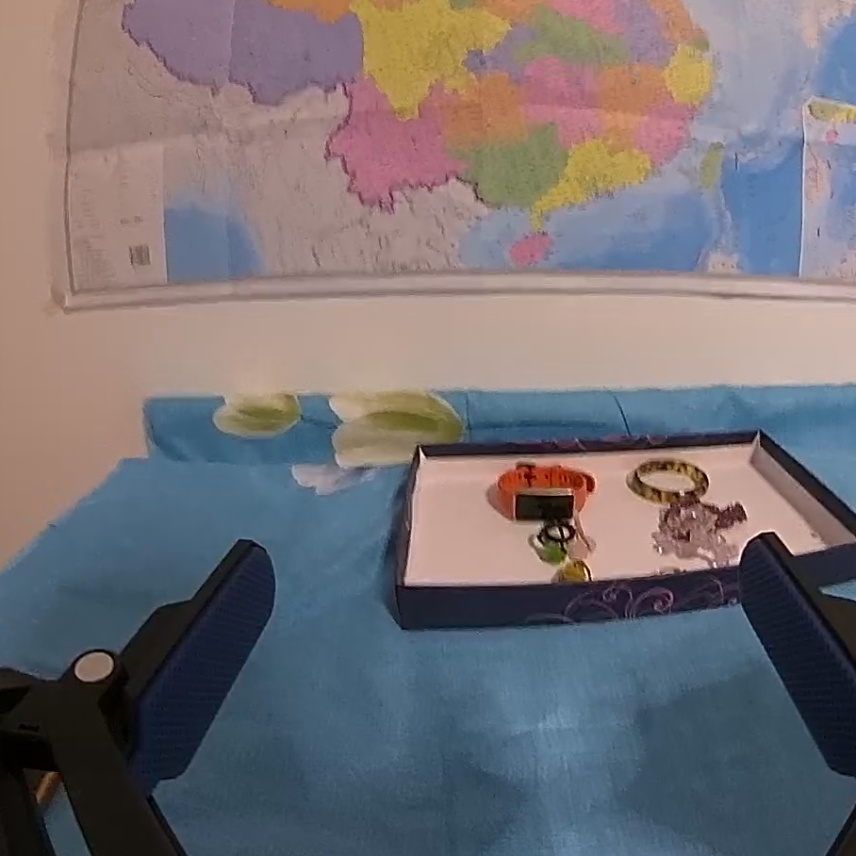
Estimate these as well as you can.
Prompt: In the wrist camera image, does the shallow navy box at (847, 546) need to be moved right or left to be at the orange-strapped watch?
Response: left

Prompt: The orange-strapped watch remains still. In the picture, must the large map travel down or up to get to it?
Response: down

Prompt: Against the shallow navy box at (847, 546), is the large map positioned right or left in this shot?
Response: left

Prompt: What is the depth of the large map relative to the shallow navy box at (847, 546), as seen from the camera: farther or closer?
Response: farther

Prompt: With the gripper camera view in mind, would the orange-strapped watch be wider than 5 cm?
Response: yes

